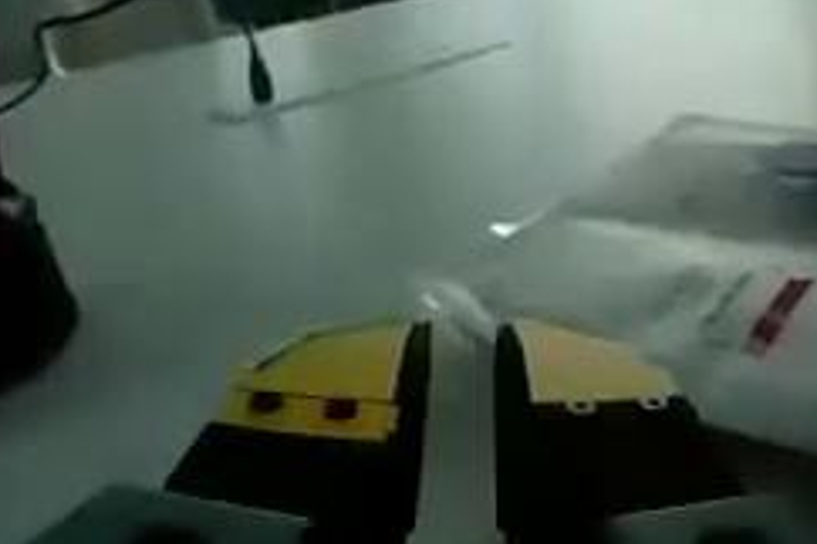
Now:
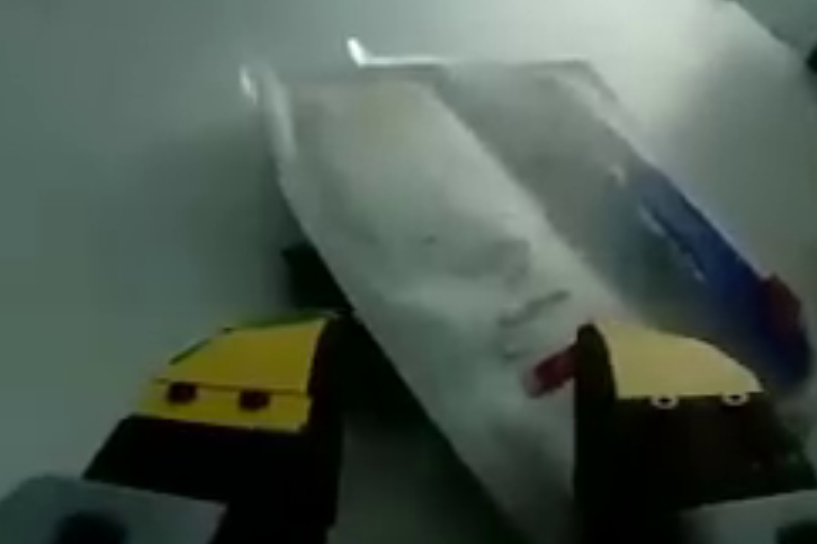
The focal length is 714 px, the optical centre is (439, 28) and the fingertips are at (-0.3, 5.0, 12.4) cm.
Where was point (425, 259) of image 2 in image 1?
[624, 324]
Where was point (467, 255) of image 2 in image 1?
[655, 301]
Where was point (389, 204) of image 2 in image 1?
[578, 307]
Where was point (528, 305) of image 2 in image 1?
[721, 300]
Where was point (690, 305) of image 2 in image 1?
out of view
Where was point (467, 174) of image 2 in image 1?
[631, 251]
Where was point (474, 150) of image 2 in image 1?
[628, 232]
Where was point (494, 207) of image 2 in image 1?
[663, 258]
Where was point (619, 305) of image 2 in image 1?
[794, 255]
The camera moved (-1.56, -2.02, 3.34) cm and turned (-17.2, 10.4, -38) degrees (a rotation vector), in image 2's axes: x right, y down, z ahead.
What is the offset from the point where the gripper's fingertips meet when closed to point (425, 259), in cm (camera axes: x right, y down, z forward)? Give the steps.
In image 1: (624, 324)
Lens distortion: too large to triangulate
Depth ≈ 14.5 cm
Right of the camera ≈ -0.3 cm
Down from the camera ≈ 4.9 cm
Offset = (right, down, depth) − fingertips = (-0.3, 4.9, 14.5) − (-0.3, 5.0, 12.4) = (0.0, -0.1, 2.1) cm
If I closed now, would that point be between the fingertips? no
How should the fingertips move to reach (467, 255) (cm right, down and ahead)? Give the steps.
In image 1: (655, 301)
Lens distortion: too large to triangulate
Depth ≈ 14.9 cm
Right of the camera ≈ 0.6 cm
Down from the camera ≈ 4.9 cm
Offset = (right, down, depth) − fingertips = (0.6, 4.9, 14.9) − (-0.3, 5.0, 12.4) = (0.9, -0.1, 2.5) cm
If I closed now, would that point be between the fingertips? no
